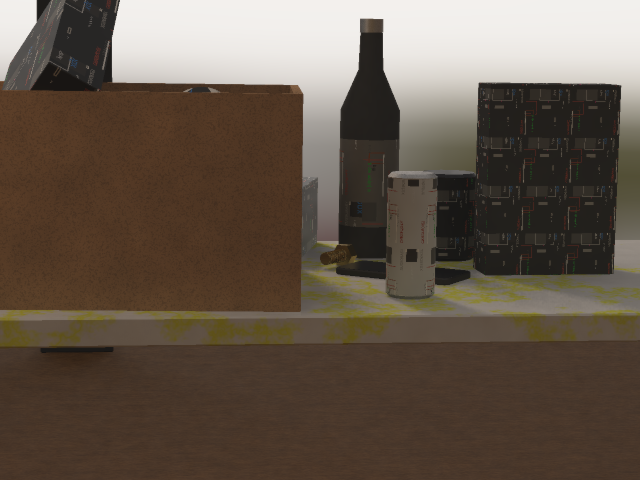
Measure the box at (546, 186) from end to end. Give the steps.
True span ≈ 22.6 cm
Endpoints: (544, 274), (549, 83)
Span in pixels = √((549 − 544)² + (274 − 83)²) = 191 px
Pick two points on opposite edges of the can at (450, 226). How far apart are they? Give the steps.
True span ≈ 11.4 cm
Endpoints: (450, 170), (450, 261)
Span in pixels = 261 − 170 = 91 px
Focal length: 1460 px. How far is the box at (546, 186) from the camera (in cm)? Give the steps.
Depth = focal length × true span / span in pixels = 1460 × 22.6 / 191 = 172.8 cm
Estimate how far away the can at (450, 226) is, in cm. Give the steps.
Depth = focal length × true span / span in pixels = 1460 × 11.4 / 91 = 182.9 cm
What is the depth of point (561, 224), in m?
1.734
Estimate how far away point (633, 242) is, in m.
2.038
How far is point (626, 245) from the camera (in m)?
2.006
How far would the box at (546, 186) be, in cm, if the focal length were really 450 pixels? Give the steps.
Depth = focal length × true span / span in pixels = 450 × 22.6 / 191 = 53.2 cm
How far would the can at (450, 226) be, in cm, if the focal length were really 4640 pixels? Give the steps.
Depth = focal length × true span / span in pixels = 4640 × 11.4 / 91 = 581.3 cm
